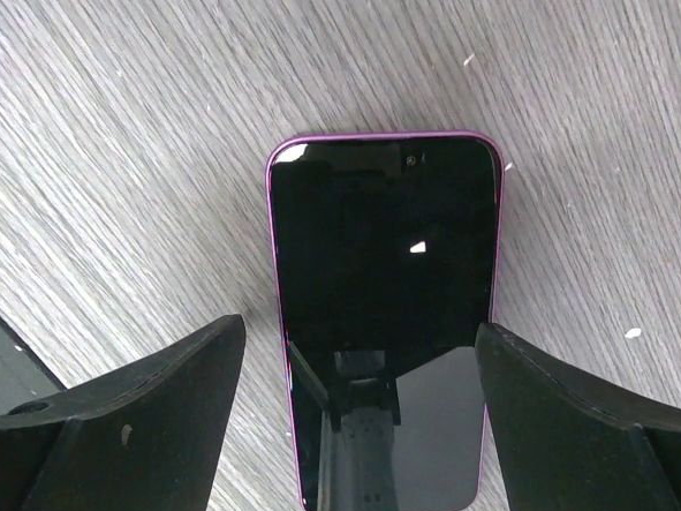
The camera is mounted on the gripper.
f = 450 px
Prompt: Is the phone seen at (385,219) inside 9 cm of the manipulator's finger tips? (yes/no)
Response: Yes

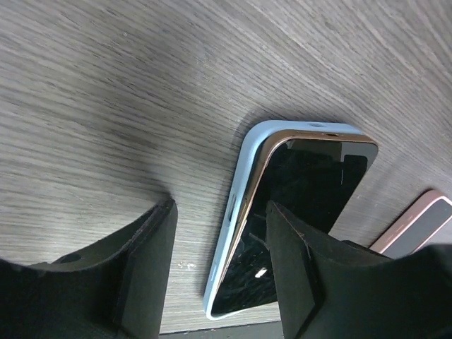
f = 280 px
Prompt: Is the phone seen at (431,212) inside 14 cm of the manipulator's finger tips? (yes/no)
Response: No

